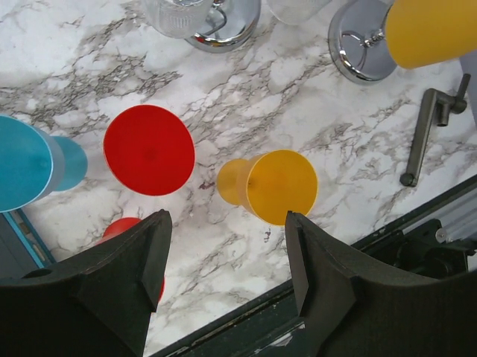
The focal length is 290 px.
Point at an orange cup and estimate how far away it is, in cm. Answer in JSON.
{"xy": [276, 182], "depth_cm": 33.4}
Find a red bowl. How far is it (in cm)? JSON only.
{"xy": [150, 152], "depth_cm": 27.9}
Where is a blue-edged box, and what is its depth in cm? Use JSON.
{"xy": [24, 252], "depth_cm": 35.1}
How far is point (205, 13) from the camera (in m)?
0.281
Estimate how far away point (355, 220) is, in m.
0.541
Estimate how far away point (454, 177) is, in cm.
60.8
